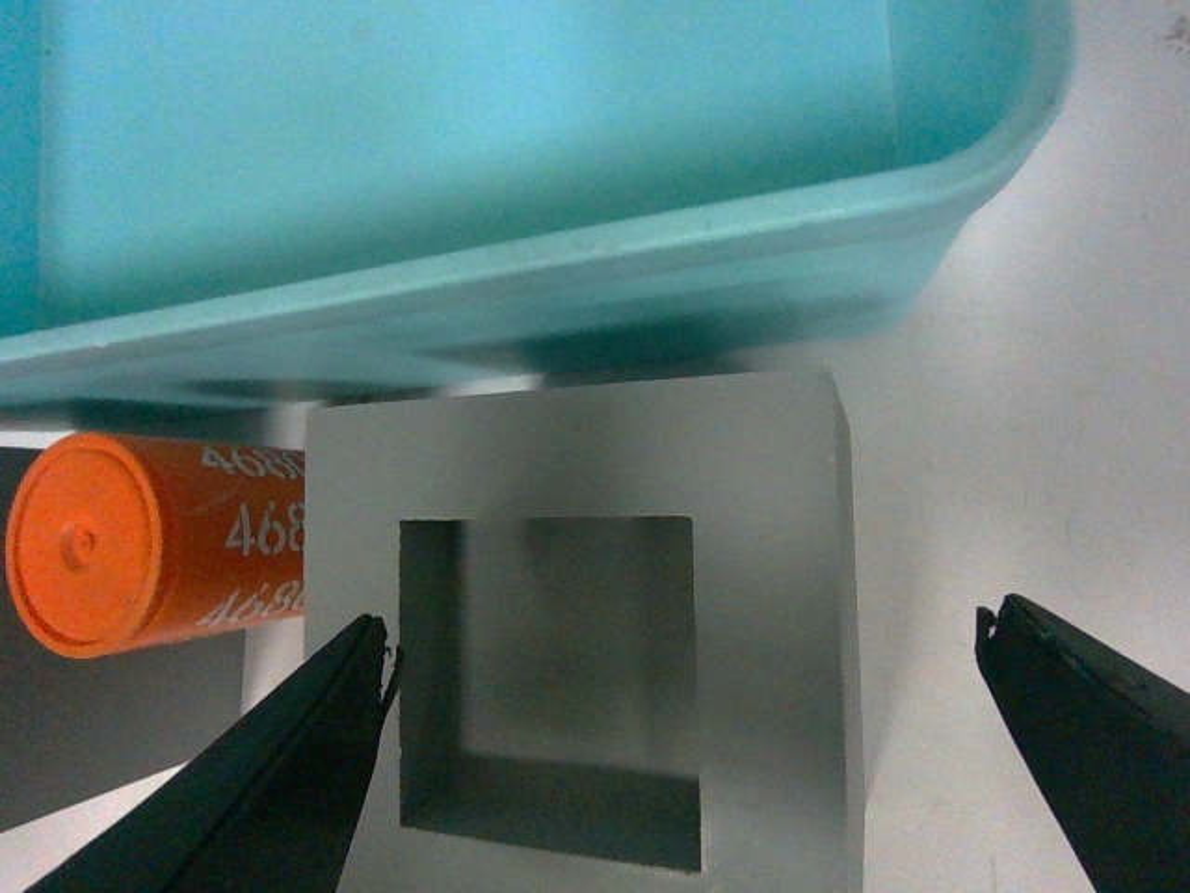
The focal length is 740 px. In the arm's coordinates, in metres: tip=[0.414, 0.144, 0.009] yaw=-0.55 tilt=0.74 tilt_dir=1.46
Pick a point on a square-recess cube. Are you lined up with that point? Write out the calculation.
Square-recess cube: pixel (781, 557)
Spot straight below the gripper: (673, 616)
Error right in the picture ~ 0.016 m
Error up in the picture ~ 0.009 m
Picture right, in the arm's axes = (cos(yaw), sin(yaw)) = (cos(-0.55), sin(-0.55)) = (0.853, -0.523)
Picture up, in the arm's axes = (-sin(yaw), cos(yaw)) = (0.523, 0.853)
Move = error right * picture right + error up * picture up = 0.016 * (0.853, -0.523) + 0.009 * (0.523, 0.853) = (0.018, -0.001) m
Target = tip + move = (0.414, 0.144) + (0.018, -0.001) = (0.432, 0.143) m
Length of the move = sqrt(0.018**2 + (-0.001)**2) = 0.018 m
Lined up (within 0.02 m)? 0.018 < 0.02, so yes
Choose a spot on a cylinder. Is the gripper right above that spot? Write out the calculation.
Cylinder: pixel (151, 542)
Spot straight below the gripper: (673, 616)
Error right in the picture ~ -0.106 m
Error up in the picture ~ 0.010 m
Picture right, in the arm's axes = (cos(yaw), sin(yaw)) = (cos(-0.55), sin(-0.55)) = (0.853, -0.523)
Picture up, in the arm's axes = (-sin(yaw), cos(yaw)) = (0.523, 0.853)
Move = error right * picture right + error up * picture up = -0.106 * (0.853, -0.523) + 0.010 * (0.523, 0.853) = (-0.085, 0.064) m
Target = tip + move = (0.414, 0.144) + (-0.085, 0.064) = (0.329, 0.208) m
Length of the move = sqrt((-0.085)**2 + 0.064**2) = 0.106 m
Lined up (within 0.02 m)? 0.106 >= 0.02, so no
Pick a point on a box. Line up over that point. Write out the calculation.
Box: pixel (560, 263)
Spot straight below the gripper: (673, 616)
Error right in the picture ~ -0.008 m
Error up in the picture ~ 0.046 m
Picture right, in the arm's axes = (cos(yaw), sin(yaw)) = (cos(-0.55), sin(-0.55)) = (0.853, -0.523)
Picture up, in the arm's axes = (-sin(yaw), cos(yaw)) = (0.523, 0.853)
Move = error right * picture right + error up * picture up = -0.008 * (0.853, -0.523) + 0.046 * (0.523, 0.853) = (0.017, 0.043) m
Target = tip + move = (0.414, 0.144) + (0.017, 0.043) = (0.431, 0.187) m
Length of the move = sqrt(0.017**2 + 0.043**2) = 0.046 m
Lined up before moving (within 0.02 m)? 0.046 >= 0.02, so no
